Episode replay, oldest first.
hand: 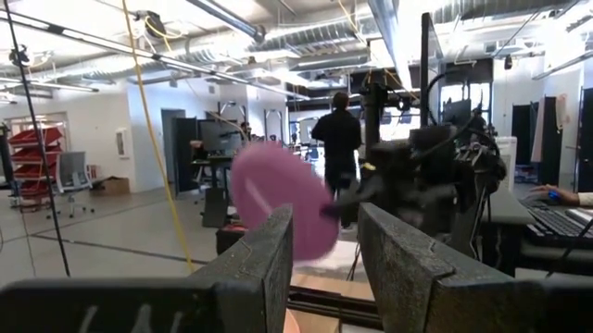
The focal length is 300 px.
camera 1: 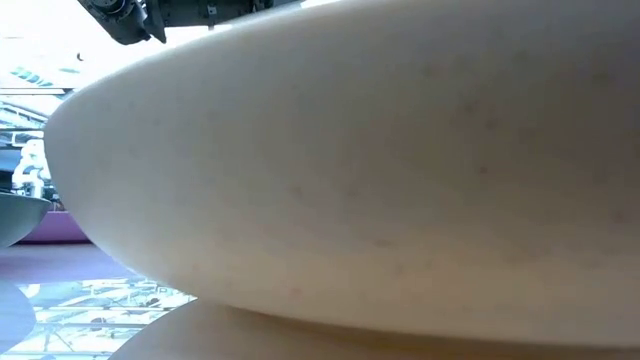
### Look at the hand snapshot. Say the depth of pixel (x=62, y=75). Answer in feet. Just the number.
16.9

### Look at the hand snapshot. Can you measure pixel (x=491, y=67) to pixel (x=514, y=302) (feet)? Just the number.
20.1

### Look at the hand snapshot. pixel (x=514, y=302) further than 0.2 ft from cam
Nope.

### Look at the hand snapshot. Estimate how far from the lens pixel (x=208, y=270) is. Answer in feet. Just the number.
0.2

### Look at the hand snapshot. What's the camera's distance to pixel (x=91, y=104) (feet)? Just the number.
18.3

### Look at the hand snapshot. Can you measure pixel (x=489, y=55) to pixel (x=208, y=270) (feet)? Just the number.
20.2

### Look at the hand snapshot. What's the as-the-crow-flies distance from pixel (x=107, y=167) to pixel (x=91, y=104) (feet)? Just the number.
4.0

